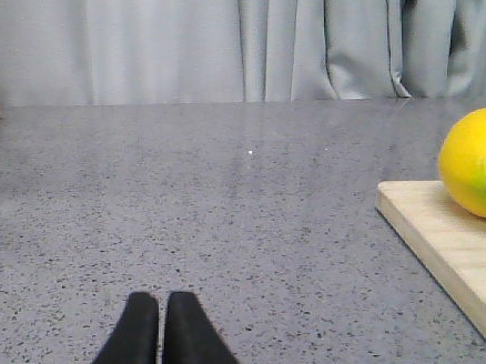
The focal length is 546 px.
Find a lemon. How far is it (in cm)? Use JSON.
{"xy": [481, 161], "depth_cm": 30.2}
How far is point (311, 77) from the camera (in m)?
0.679
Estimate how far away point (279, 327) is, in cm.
26.7
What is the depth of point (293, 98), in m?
0.691
